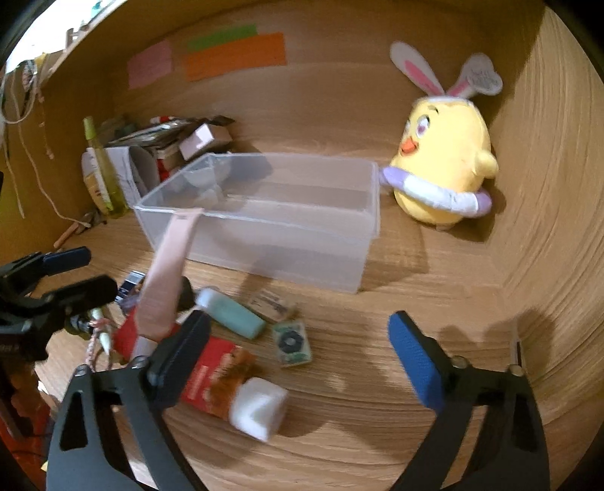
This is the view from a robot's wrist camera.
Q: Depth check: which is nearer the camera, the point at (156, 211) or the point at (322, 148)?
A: The point at (156, 211)
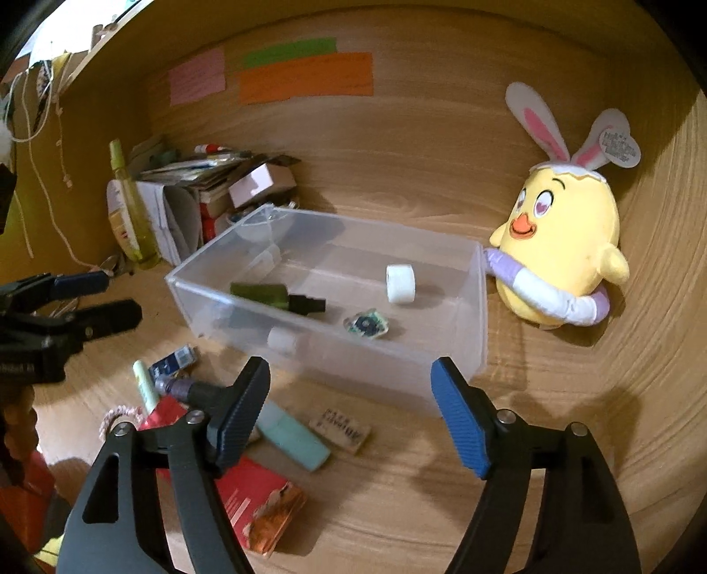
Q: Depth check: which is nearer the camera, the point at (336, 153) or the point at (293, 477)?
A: The point at (293, 477)
